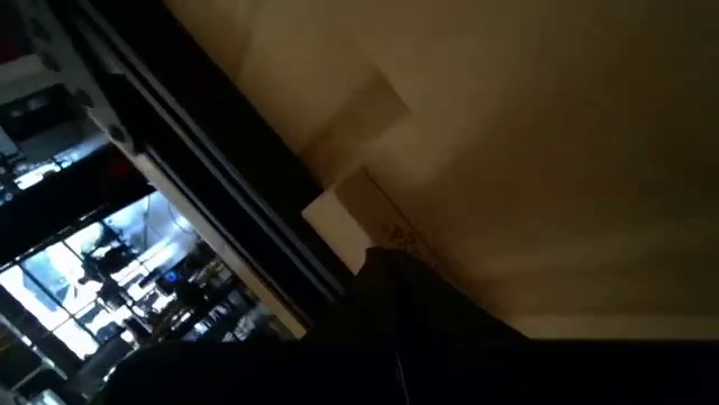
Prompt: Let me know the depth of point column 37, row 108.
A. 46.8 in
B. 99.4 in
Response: B.

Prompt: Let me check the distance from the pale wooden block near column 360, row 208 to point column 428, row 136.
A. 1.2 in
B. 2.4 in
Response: A.

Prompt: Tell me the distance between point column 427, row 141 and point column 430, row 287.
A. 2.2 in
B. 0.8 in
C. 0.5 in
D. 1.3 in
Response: D.

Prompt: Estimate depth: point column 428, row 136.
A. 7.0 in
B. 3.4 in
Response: B.

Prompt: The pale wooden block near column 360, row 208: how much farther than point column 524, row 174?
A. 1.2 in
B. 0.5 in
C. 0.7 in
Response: A.

